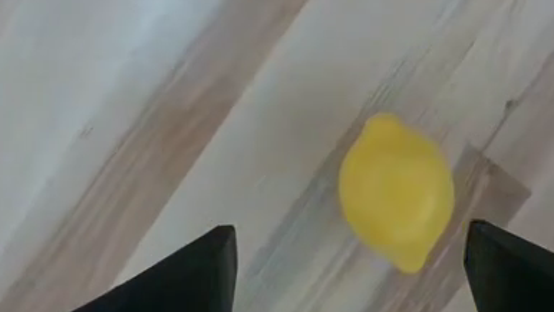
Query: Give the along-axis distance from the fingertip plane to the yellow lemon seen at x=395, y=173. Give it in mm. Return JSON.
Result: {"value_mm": 53}
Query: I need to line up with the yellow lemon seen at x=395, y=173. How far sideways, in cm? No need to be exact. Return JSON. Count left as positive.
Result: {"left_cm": -2}
